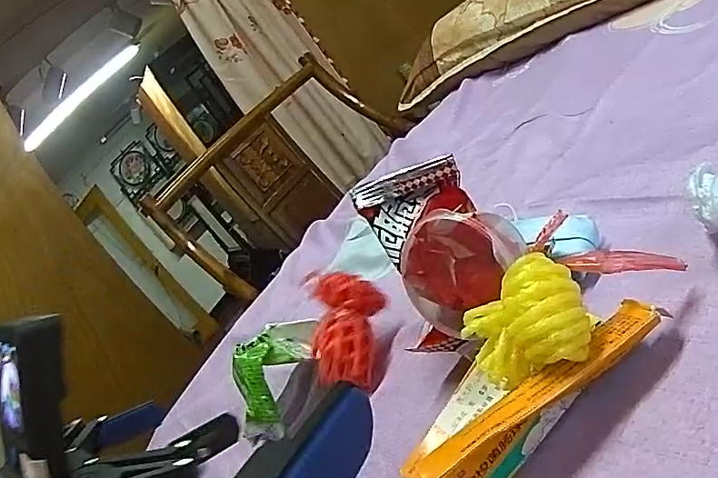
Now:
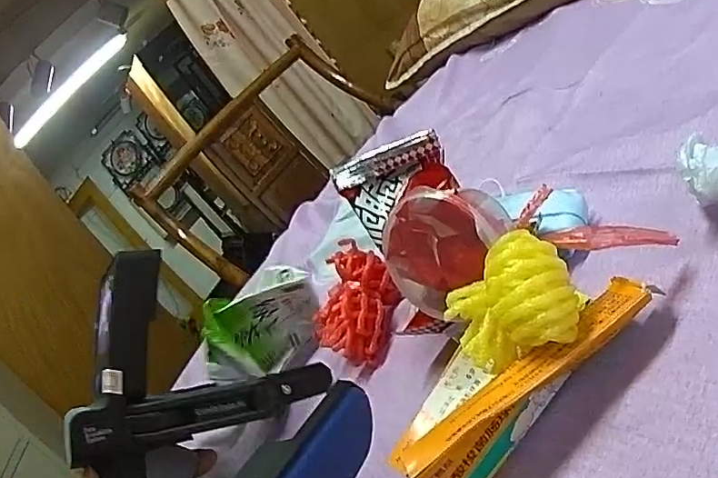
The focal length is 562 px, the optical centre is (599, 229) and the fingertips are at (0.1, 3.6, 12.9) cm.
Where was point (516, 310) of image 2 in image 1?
[531, 329]
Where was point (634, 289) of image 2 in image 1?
[644, 311]
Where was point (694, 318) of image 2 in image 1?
[700, 340]
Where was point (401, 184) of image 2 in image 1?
[419, 205]
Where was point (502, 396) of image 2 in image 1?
[514, 411]
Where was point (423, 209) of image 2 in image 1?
[442, 230]
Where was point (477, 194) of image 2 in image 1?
[492, 217]
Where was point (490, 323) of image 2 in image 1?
[505, 341]
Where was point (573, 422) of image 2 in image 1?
[582, 437]
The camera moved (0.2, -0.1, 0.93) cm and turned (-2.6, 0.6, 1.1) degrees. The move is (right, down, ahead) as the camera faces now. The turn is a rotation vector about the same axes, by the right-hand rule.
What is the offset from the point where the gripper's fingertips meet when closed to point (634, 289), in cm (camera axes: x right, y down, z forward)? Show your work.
In image 1: (644, 311)
Lens distortion: small
Corrected for the turn = (644, 311) rotated by (2.6, -0.6, -1.1) degrees = (639, 284)
Disparity in x = 639 − 634 = 5 px, too small to triangulate
Depth ≈ 20.0 cm
Right of the camera = (x − centre x) × depth / focal length = (634 − 599) × 20.0 / 562 = 1.2 cm
Down from the camera = (y − centre y) × depth / focal length = (289 − 229) × 20.0 / 562 = 2.1 cm
Offset = (right, down, depth) − fingertips = (1.2, 2.1, 20.0) − (0.1, 3.6, 12.9) = (1.1, -1.5, 7.1) cm
Would closing now pinch that exact spot? no
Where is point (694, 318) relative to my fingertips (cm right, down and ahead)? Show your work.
In image 1: (700, 340)
Lens distortion: small
Corrected for the turn = (700, 340) rotated by (2.6, -0.6, -1.1) degrees = (695, 312)
Disparity in y = 312 − 318 = -6 px, too small to triangulate
Depth ≈ 20.1 cm
Right of the camera = (x − centre x) × depth / focal length = (694 − 599) × 20.1 / 562 = 3.4 cm
Down from the camera = (y − centre y) × depth / focal length = (318 − 229) × 20.1 / 562 = 3.2 cm
Offset = (right, down, depth) − fingertips = (3.4, 3.2, 20.1) − (0.1, 3.6, 12.9) = (3.3, -0.4, 7.2) cm
Would closing now pinch that exact spot? no
